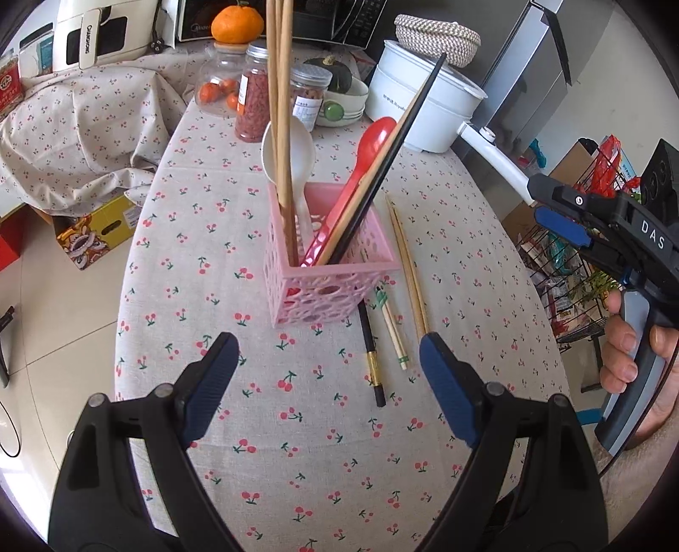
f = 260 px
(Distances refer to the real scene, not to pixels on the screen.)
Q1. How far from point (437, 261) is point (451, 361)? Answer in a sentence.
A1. The distance from point (451, 361) to point (437, 261) is 10.1in.

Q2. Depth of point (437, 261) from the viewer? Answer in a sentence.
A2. Measured from the camera, point (437, 261) is 12.6in away.

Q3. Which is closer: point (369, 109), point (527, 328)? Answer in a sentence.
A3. Out of point (369, 109) and point (527, 328), closest to the camera is point (527, 328).

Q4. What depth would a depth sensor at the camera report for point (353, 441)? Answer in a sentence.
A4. By my estimate, point (353, 441) is 7.2in from the camera.

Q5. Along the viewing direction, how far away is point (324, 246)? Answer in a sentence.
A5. The distance between the lens and point (324, 246) is 7.5in.

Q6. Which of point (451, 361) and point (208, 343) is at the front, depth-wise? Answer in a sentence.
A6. Out of point (451, 361) and point (208, 343), closest to the camera is point (451, 361).

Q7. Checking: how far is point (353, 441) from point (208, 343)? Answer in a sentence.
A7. Point (208, 343) lies at a distance from point (353, 441) of about 5.7in.

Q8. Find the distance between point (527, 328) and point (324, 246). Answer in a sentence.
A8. Point (527, 328) and point (324, 246) are 13.6in apart.

